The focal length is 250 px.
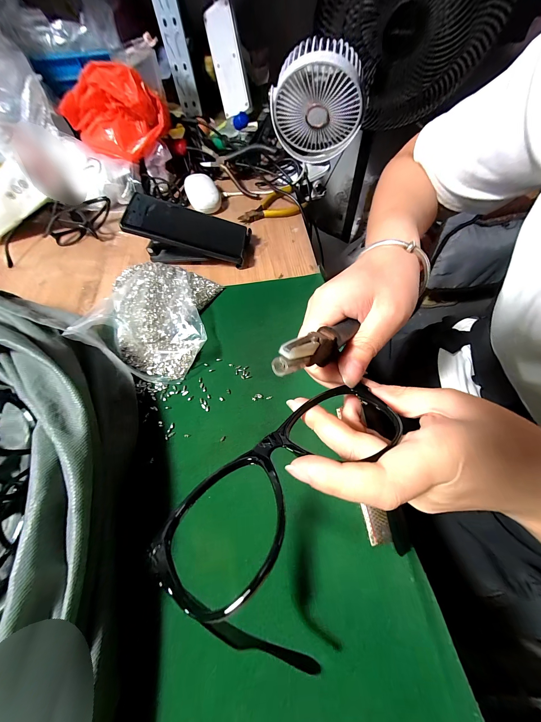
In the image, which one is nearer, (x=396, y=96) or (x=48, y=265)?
(x=48, y=265)

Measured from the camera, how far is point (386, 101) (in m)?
0.670

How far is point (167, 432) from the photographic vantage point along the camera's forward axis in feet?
0.869

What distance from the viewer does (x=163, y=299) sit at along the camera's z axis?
323mm

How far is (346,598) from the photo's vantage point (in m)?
0.197

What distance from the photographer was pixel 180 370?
0.296 meters

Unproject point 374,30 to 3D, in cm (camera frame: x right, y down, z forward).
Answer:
(23.9, -76.1, 57.5)

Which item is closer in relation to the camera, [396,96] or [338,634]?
[338,634]

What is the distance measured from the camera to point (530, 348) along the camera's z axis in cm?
17.0

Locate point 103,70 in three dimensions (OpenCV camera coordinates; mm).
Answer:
(-260, -453, 389)

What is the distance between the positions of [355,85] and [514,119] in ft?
1.011

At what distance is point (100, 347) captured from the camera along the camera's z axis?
0.268m

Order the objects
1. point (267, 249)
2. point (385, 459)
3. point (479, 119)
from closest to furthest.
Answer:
point (385, 459) < point (479, 119) < point (267, 249)

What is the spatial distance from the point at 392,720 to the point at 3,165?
0.722m

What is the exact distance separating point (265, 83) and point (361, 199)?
0.603 meters

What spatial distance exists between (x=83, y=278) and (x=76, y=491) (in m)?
0.345

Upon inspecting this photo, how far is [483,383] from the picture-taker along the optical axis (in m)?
0.270

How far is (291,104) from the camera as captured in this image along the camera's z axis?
0.420 meters

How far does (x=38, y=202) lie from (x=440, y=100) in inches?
38.11

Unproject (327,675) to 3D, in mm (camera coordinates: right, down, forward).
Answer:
(40, 219, 174)

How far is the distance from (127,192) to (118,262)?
0.151 meters

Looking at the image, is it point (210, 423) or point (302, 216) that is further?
point (302, 216)

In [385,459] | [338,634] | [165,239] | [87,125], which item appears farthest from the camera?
[87,125]
